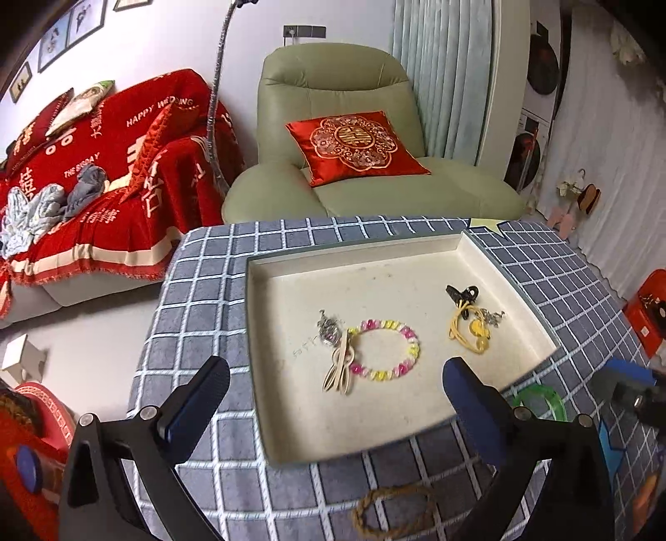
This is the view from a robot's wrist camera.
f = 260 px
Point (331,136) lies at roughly 787 mm from the camera.
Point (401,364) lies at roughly 210 mm from the camera.
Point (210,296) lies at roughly 267 mm from the camera.
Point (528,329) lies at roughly 232 mm from the camera.
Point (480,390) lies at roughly 78 mm from the camera.
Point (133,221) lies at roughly 632 mm from the camera.
